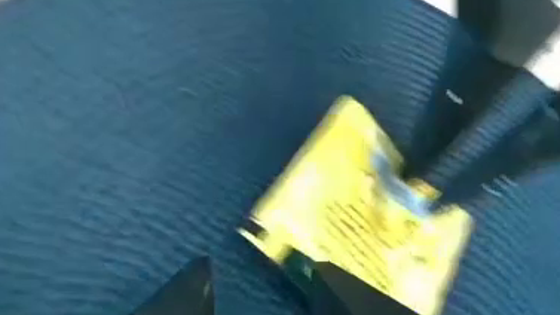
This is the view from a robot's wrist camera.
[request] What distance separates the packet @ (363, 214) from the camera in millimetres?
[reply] 158 millimeters.
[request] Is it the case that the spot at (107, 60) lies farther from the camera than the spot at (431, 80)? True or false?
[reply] False.
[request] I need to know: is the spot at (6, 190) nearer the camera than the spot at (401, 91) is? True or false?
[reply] True.
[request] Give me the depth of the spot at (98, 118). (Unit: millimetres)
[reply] 135 millimeters.
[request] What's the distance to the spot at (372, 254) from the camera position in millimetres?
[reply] 153 millimeters.
